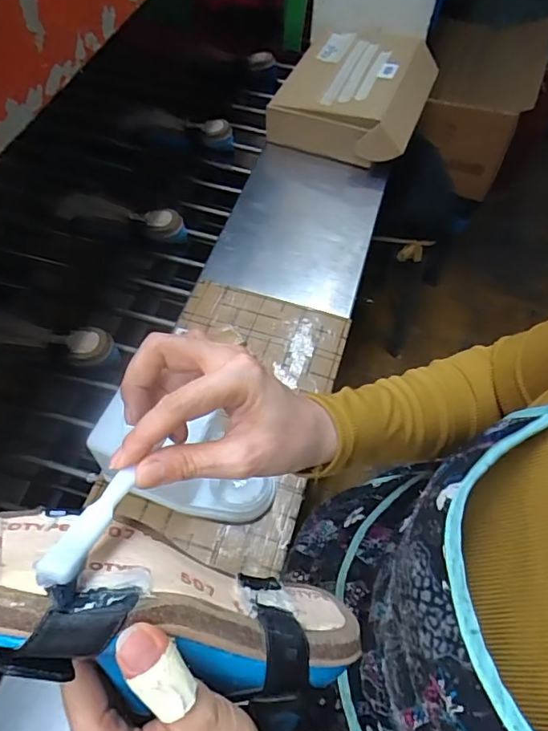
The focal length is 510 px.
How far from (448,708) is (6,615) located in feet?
0.57

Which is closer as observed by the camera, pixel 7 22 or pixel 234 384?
pixel 234 384

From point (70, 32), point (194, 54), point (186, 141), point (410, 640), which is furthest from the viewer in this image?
point (194, 54)

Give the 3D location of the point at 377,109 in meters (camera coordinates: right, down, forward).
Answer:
(0.181, -0.447, 0.897)

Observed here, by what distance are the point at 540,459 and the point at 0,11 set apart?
41.4 cm

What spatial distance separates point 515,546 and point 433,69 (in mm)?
1137

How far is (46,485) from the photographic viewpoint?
0.93m

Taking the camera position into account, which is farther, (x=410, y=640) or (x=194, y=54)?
(x=194, y=54)

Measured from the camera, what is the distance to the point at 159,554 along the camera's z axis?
25.6cm

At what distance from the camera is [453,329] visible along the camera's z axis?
75.77 inches

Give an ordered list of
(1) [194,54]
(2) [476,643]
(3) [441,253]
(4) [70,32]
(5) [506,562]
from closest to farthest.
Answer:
(2) [476,643] → (5) [506,562] → (4) [70,32] → (1) [194,54] → (3) [441,253]

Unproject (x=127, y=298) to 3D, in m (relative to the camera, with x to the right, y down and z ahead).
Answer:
(-0.310, -0.141, 1.087)

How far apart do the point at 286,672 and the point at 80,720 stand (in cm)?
9.8

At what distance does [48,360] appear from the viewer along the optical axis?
72.2cm

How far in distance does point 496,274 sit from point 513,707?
2075mm

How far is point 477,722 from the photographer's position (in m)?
0.18

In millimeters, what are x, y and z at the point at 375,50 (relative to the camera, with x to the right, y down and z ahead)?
(201, -626, 1019)

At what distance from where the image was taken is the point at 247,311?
0.75 m

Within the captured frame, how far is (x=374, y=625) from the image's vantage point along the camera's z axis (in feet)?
1.06

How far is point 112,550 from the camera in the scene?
0.24m

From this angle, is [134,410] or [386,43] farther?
[386,43]

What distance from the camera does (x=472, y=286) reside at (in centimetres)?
197.2

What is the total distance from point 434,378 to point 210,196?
2.504 ft
